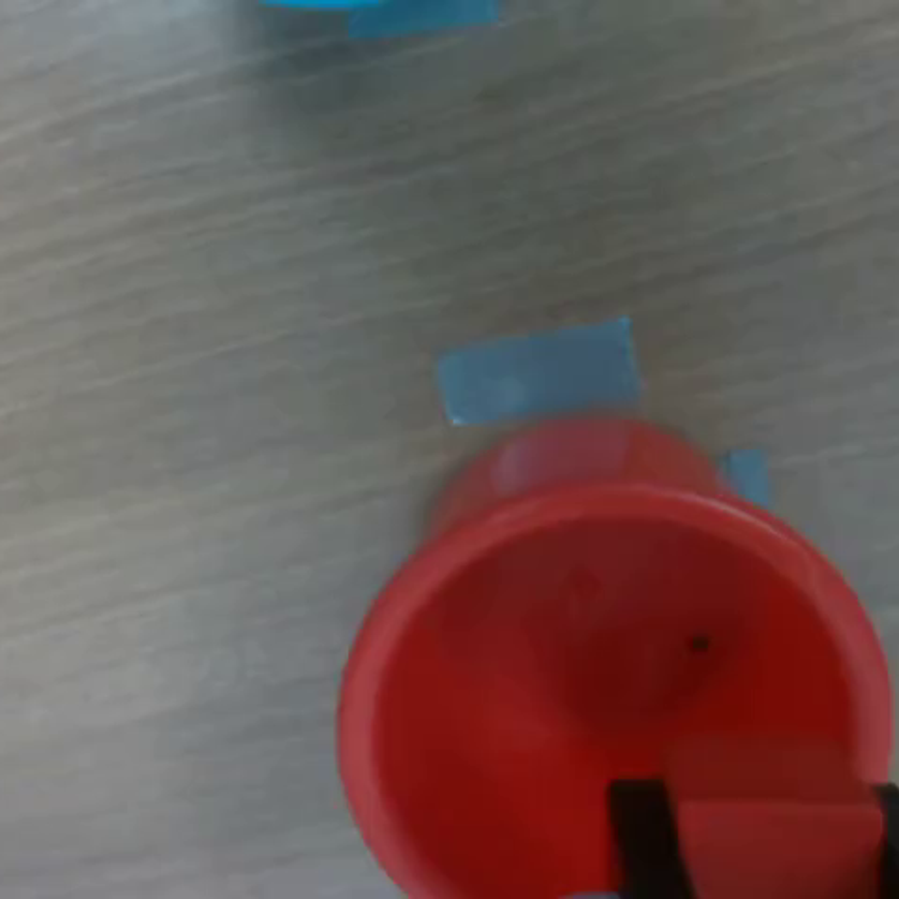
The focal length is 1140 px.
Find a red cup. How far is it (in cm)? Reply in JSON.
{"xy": [596, 609], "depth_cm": 26.5}
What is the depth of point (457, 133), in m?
0.240
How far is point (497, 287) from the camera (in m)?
0.249
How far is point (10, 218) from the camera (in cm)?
24.3
